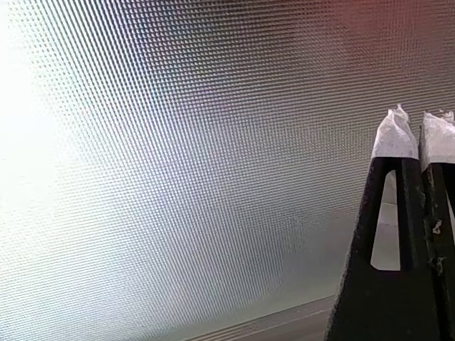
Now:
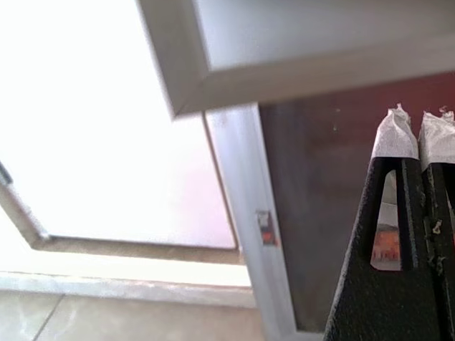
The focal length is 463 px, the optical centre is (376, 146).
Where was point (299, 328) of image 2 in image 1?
out of view
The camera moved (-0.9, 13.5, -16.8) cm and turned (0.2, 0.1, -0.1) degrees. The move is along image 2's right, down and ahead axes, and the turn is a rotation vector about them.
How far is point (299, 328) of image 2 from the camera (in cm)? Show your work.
In image 1: out of view, so can't triangulate
Depth ≈ 93.1 cm
